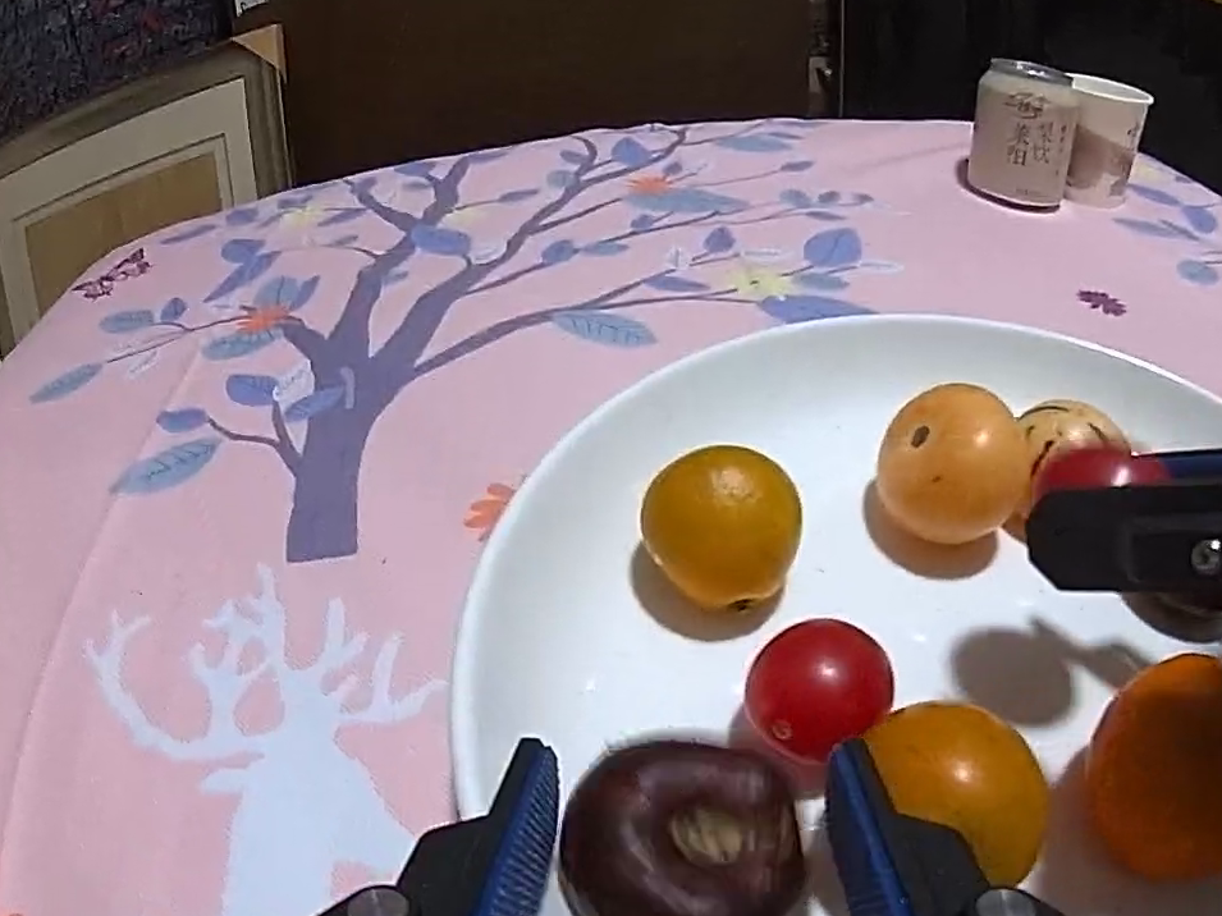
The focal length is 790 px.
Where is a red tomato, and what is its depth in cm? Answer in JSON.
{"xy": [818, 686], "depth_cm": 14.5}
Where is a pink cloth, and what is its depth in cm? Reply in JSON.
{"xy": [256, 449], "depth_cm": 24.8}
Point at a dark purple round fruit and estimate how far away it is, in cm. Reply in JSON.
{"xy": [683, 871], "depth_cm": 11.2}
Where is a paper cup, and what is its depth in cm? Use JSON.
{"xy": [1110, 109], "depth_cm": 38.8}
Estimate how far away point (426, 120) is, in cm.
101.8
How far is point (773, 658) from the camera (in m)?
0.150
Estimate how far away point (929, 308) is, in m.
0.322
